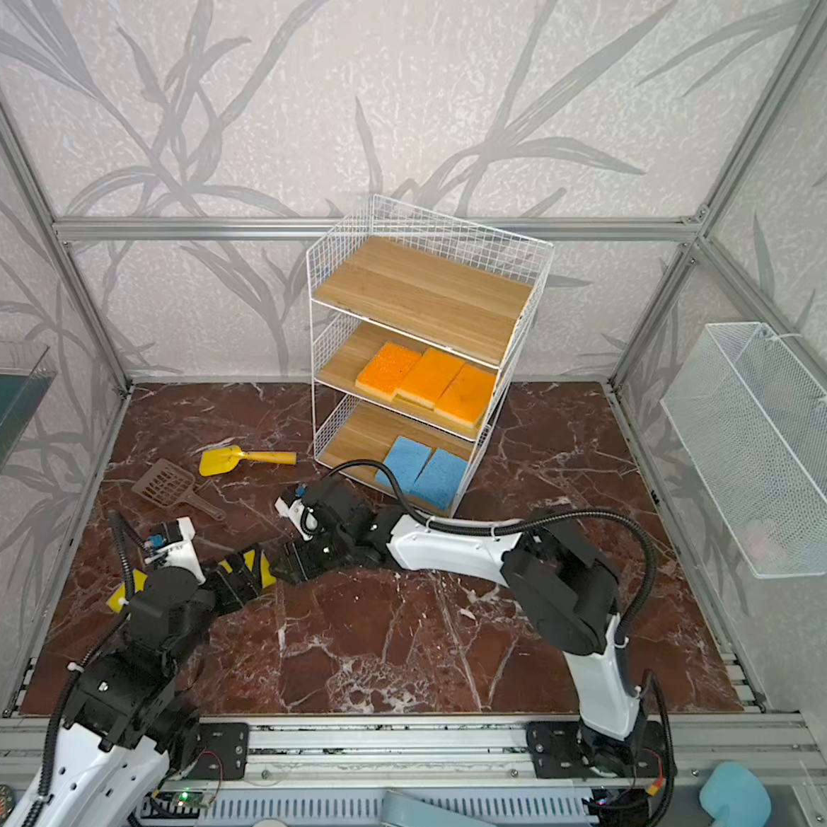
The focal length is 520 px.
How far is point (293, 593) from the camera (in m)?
0.91
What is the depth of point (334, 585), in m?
0.92
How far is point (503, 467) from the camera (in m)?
1.08
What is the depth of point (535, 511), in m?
0.56
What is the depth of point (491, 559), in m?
0.55
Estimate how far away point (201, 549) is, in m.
0.97
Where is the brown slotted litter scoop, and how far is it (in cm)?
(165, 482), 105.4 cm
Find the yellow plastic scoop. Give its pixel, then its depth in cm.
(219, 459), 107.7 cm
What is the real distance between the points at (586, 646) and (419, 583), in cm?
42.5
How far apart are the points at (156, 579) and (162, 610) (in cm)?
4.4
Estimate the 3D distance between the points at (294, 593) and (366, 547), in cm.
27.9
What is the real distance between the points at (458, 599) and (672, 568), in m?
0.40
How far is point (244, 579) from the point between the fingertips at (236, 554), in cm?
9.8
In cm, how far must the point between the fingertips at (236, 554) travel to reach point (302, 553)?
9.9
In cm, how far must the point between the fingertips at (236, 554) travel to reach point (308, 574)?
11.3
